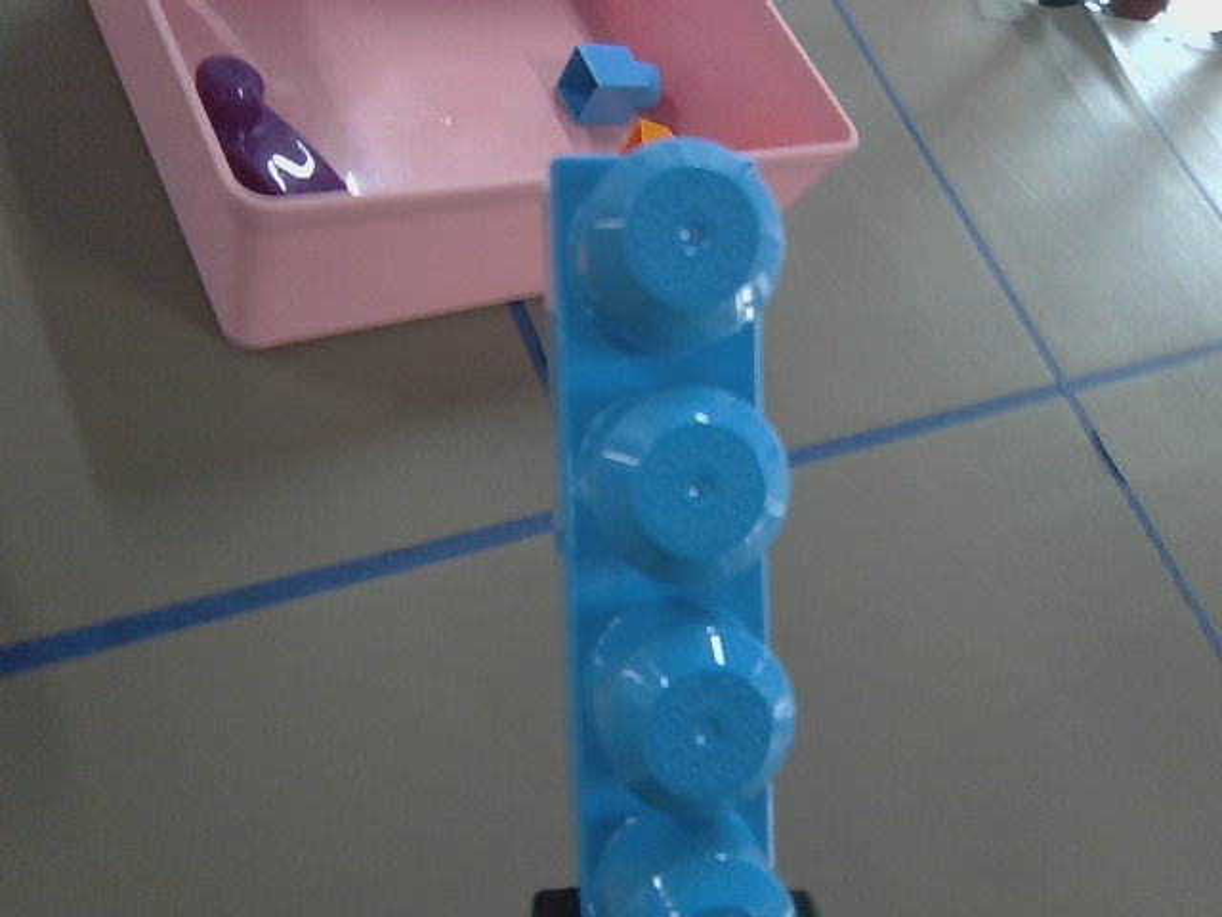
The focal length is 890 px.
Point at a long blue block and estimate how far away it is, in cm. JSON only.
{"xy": [669, 234], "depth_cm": 11.0}
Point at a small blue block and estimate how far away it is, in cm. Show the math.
Pixel: (604, 86)
Edges: (558, 85), (659, 85)
Apparent size = 659 - 558 = 101 px
True size ≈ 6.3 cm
Depth = focal length × true size / apparent size = 890 × 6.3 / 101 = 55.5 cm
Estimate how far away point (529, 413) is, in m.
0.42
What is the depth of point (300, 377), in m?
0.38
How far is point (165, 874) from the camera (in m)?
0.28
